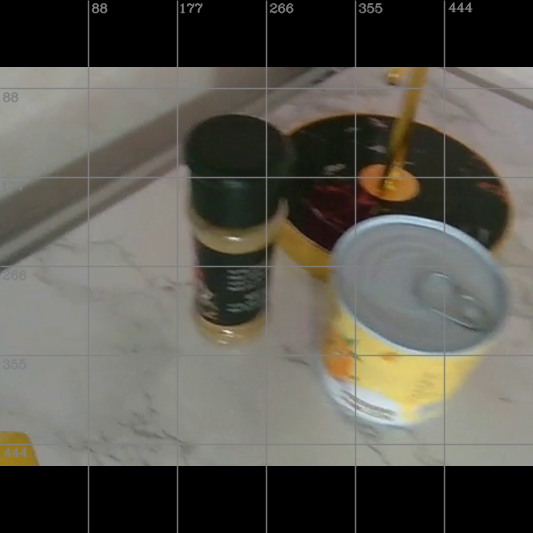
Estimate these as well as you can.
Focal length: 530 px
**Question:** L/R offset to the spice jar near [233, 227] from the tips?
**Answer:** 0.027 m left

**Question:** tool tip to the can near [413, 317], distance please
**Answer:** 0.122 m

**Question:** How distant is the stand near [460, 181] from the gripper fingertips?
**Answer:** 0.277 m

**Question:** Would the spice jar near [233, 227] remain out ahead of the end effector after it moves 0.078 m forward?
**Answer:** yes

